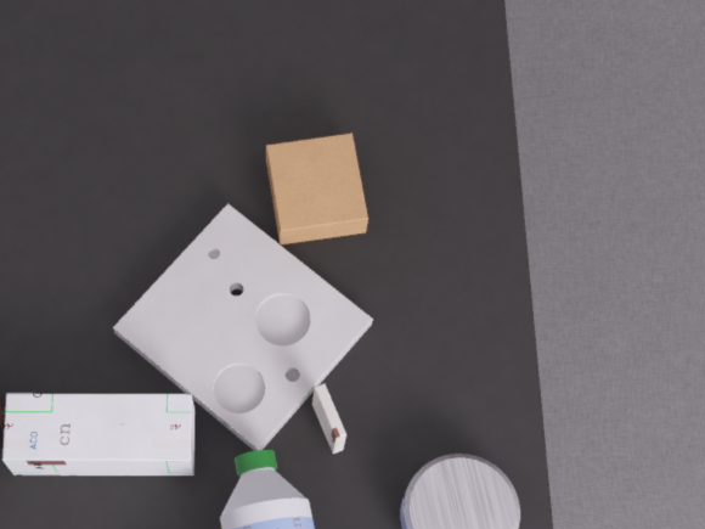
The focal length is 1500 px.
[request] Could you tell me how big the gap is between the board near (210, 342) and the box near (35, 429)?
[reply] Approximately 0.007 meters
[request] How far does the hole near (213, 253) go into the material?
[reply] Approximately 0.005 meters
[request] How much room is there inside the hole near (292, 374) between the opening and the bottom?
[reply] Approximately 0.006 meters
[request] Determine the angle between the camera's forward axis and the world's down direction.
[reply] Approximately 20 deg
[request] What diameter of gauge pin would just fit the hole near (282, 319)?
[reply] Approximately 0.043 meters
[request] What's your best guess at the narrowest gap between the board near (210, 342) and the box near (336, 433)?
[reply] Approximately 0.006 meters
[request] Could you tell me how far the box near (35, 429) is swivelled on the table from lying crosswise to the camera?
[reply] Approximately 1 deg
